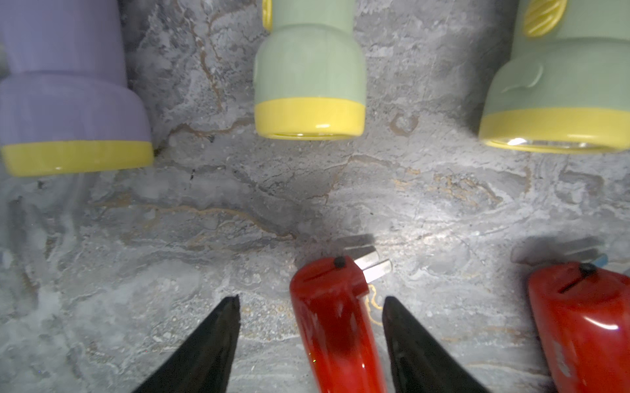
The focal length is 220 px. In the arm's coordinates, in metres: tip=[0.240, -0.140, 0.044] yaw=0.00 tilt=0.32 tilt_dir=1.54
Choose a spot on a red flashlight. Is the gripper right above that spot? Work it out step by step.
Red flashlight: pixel (336, 324)
Where the gripper would land: (310, 302)
Gap right in the image ≈ 0.011 m
Gap up in the image ≈ -0.008 m
Image right, in the arm's axes = (cos(yaw), sin(yaw)) = (cos(0.00), sin(0.00)) = (1.000, 0.000)
Image up, in the arm's axes = (-sin(yaw), cos(yaw)) = (0.000, 1.000)
Move = gap right * image right + gap up * image up = 0.011 * (1.000, 0.000) + (-0.008) * (0.000, 1.000) = (0.011, -0.008) m
Goal = tip + move = (0.240, -0.140) + (0.011, -0.008) = (0.251, -0.148) m
Distance to move = sqrt(0.011^2 + (-0.008)^2) = 0.014 m
Lined up (within 0.02 m)? 0.014 < 0.02, so yes
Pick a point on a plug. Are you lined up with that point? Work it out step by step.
Plug: pixel (369, 263)
Where the gripper would land: (310, 302)
Gap right in the image ≈ 0.035 m
Gap up in the image ≈ 0.002 m
Image right, in the arm's axes = (cos(yaw), sin(yaw)) = (cos(0.00), sin(0.00)) = (1.000, 0.000)
Image up, in the arm's axes = (-sin(yaw), cos(yaw)) = (0.000, 1.000)
Move = gap right * image right + gap up * image up = 0.035 * (1.000, 0.000) + 0.002 * (0.000, 1.000) = (0.035, 0.002) m
Goal = tip + move = (0.240, -0.140) + (0.035, 0.002) = (0.275, -0.138) m
Distance to move = sqrt(0.035^2 + 0.002^2) = 0.035 m
Lined up (within 0.02 m)? 0.035 >= 0.02, so no
